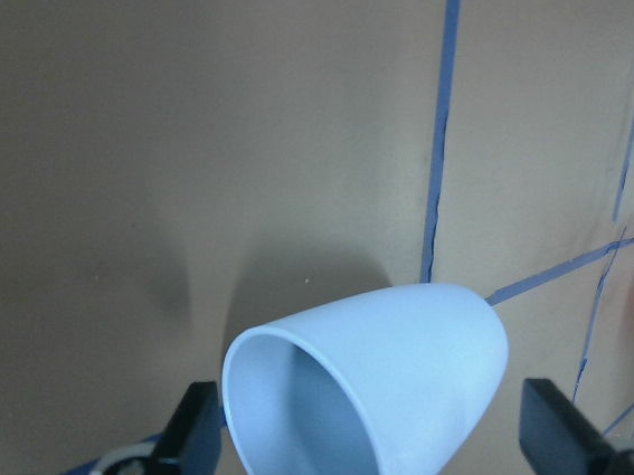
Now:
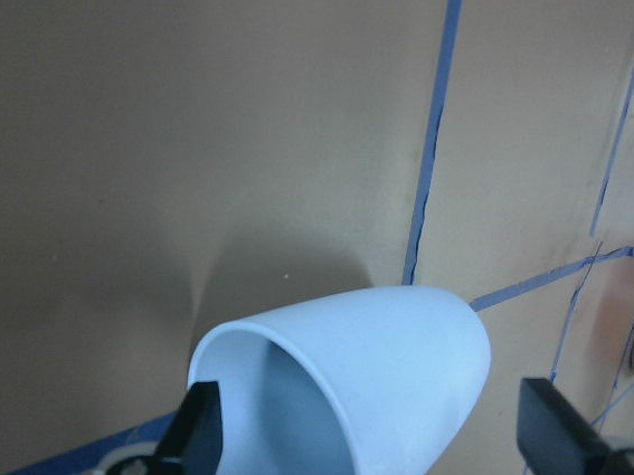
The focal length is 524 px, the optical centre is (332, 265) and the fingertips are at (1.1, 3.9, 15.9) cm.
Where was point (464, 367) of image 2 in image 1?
[480, 361]
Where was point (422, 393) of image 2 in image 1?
[437, 387]
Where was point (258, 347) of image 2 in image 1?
[284, 349]
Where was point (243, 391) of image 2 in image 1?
[272, 391]
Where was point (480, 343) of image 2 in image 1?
[496, 337]
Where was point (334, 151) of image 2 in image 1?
[344, 160]
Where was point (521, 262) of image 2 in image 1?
[541, 252]
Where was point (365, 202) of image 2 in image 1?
[377, 206]
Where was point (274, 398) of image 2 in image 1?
[302, 396]
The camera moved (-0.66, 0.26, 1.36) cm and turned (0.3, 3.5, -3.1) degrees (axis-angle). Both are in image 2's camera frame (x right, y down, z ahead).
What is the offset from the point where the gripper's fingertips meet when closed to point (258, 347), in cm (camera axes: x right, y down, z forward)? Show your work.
Match in image 1: (284, 349)
Lens distortion: small, but the point shifts too little to triangulate reliably
Depth ≈ 19.0 cm
Right of the camera = (x - centre x) * depth / focal length = (258 - 332) * 19.0 / 524 = -2.7 cm
Down from the camera = (y - centre y) * depth / focal length = (347 - 265) * 19.0 / 524 = 3.0 cm
From the fingertips = (right, down, depth) - fingertips = (-2.7, 3.0, 19.0) - (1.1, 3.9, 15.9) = (-3.8, -0.9, 3.1) cm
Between the fingers? no
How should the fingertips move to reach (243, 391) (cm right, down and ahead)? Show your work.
Match in image 1: (272, 391)
Lens distortion: small
Without the rotation = (272, 391) rotated by (-0.3, -3.5, 3.1) degrees = (232, 391)
Shift in x = 232 - 243 = -11 px
Pixels from centre = 232 - 332 = -100 px
Depth = (focal length * move right - pixels from centre * move ahead) / shift = (524 * (-0.66) - (-100) * 1.36) / (-11) = (-345.84 - (-136)) / (-11) = -209.84 / (-11) = 19.1 cm
Right of the camera = (x - centre x) * depth / focal length = (243 - 332) * 19.1 / 524 = -3.2 cm
Down from the camera = (y - centre y) * depth / focal length = (391 - 265) * 19.1 / 524 = 4.6 cm
From the fingertips = (right, down, depth) - fingertips = (-3.2, 4.6, 19.1) - (1.1, 3.9, 15.9) = (-4.3, 0.7, 3.2) cm
Between the fingers? no
